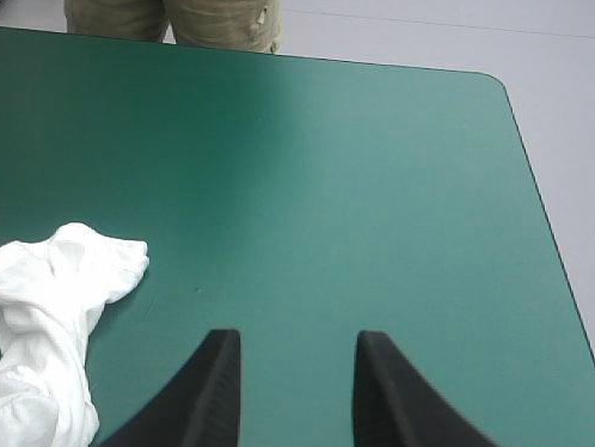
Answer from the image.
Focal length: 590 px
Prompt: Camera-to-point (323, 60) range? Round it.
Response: 76 cm

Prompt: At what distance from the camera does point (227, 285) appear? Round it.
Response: 51 cm

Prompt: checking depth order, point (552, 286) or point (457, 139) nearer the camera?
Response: point (552, 286)

